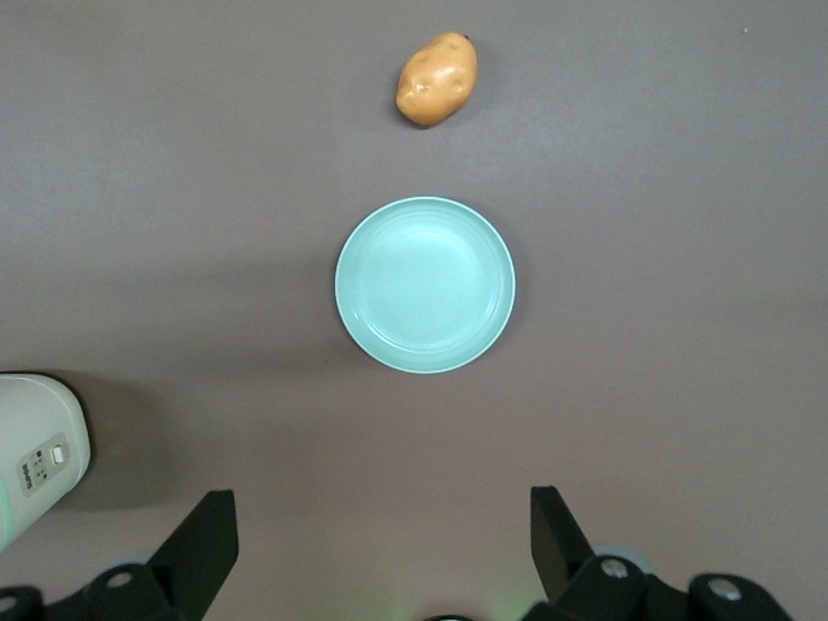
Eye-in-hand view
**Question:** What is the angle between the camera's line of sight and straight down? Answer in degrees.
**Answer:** 13 degrees

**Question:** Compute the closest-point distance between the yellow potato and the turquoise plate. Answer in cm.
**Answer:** 7.4 cm

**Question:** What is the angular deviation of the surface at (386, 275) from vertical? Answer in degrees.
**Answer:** 88 degrees

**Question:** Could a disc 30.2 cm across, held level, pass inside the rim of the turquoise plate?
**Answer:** no

